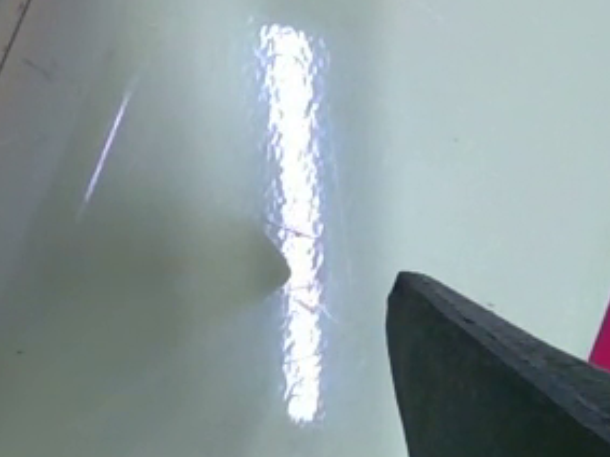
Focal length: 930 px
In this image, the depth of pixel [9, 248] is roughly 5 inches.
Comparing the pale green drawer box at pixel [322, 85] with pixel [126, 78], the object at greater depth is the pale green drawer box at pixel [322, 85].
Of pixel [330, 419] and pixel [48, 451], the more remote from the camera is pixel [330, 419].
